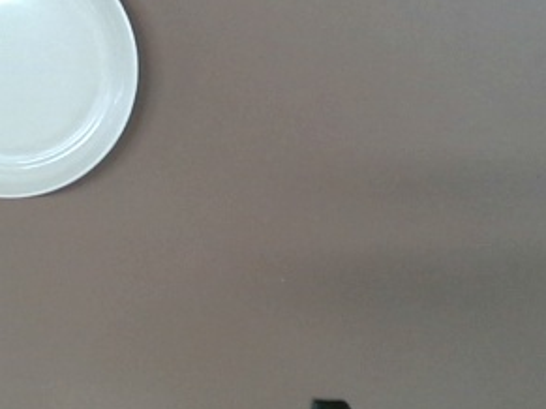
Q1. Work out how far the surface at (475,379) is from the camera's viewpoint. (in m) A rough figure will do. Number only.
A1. 0.65

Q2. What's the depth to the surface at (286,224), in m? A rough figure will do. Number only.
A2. 0.60

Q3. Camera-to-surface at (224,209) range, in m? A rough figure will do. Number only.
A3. 0.58

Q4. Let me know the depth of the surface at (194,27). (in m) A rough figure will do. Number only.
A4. 0.54

